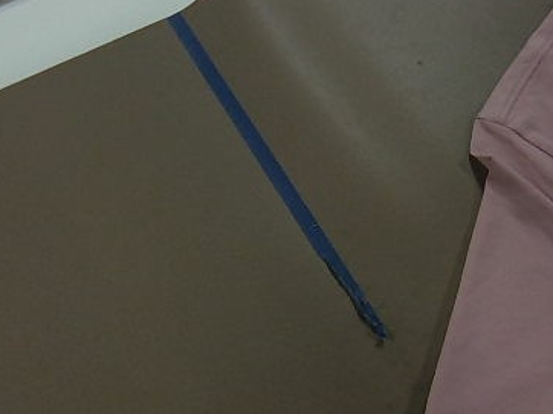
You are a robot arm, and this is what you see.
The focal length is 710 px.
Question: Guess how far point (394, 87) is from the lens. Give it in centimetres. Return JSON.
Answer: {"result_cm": 44.7}

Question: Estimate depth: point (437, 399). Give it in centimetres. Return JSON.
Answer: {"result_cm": 36.8}

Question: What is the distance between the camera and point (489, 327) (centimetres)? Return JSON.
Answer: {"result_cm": 38.3}

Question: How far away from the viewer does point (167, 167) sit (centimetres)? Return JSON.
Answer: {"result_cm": 42.8}

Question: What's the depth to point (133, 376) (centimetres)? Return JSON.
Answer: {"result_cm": 37.8}

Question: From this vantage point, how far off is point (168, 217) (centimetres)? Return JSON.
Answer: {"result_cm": 41.4}

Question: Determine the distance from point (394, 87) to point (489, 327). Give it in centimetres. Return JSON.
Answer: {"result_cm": 16.0}

